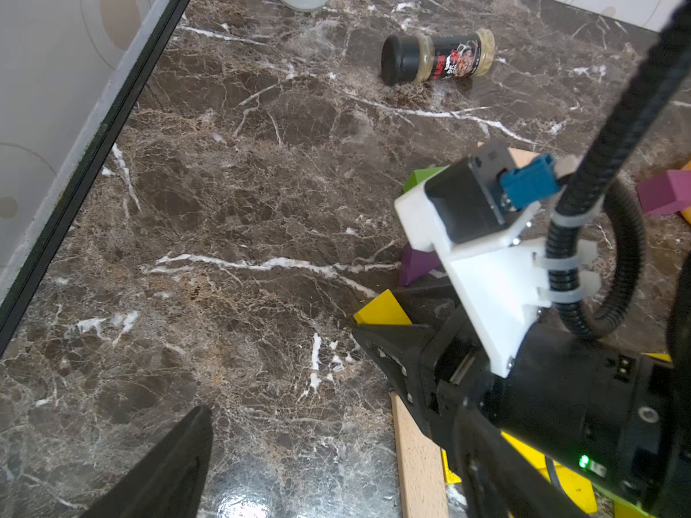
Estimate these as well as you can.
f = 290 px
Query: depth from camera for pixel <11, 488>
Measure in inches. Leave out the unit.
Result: 7.3
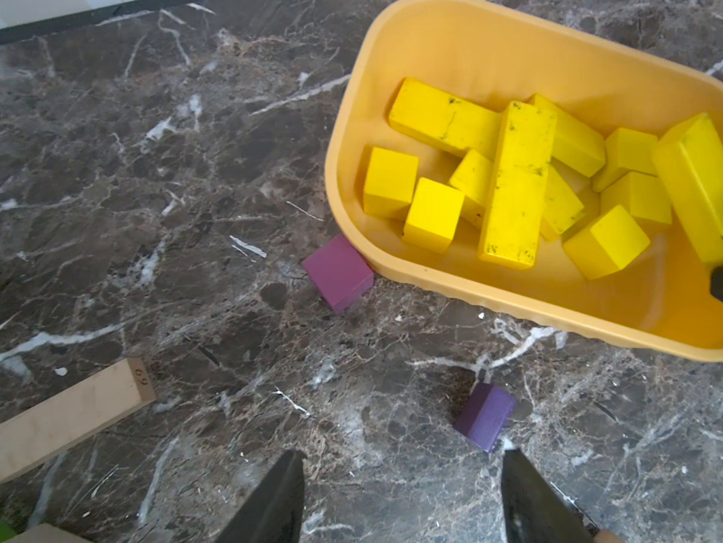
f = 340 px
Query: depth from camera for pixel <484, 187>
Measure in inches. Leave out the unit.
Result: 8.1
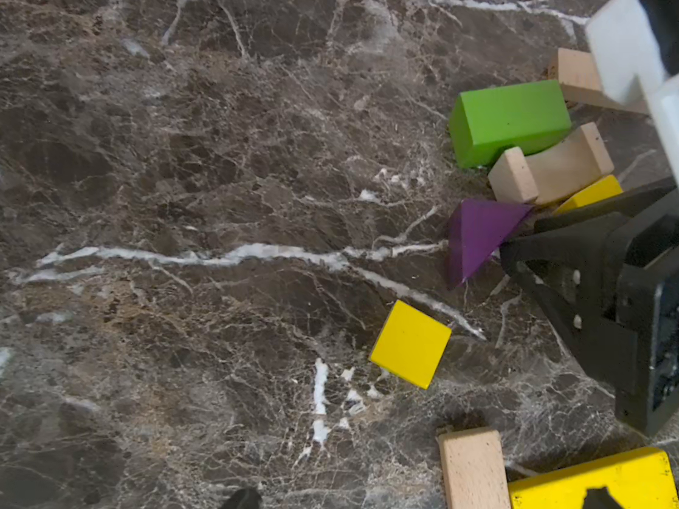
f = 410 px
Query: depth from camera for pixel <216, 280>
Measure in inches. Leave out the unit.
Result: 9.0
